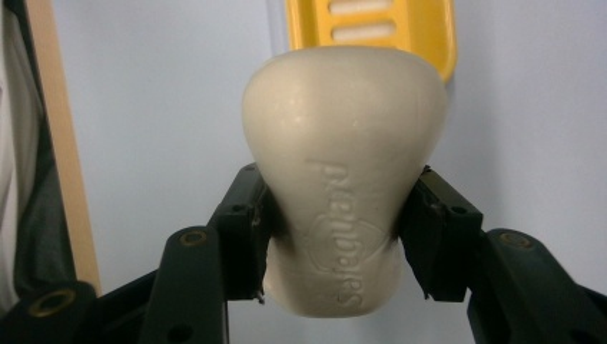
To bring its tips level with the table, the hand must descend 4.2 inches.
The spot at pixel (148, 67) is 0.0 inches above the table.
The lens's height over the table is 8.6 inches.
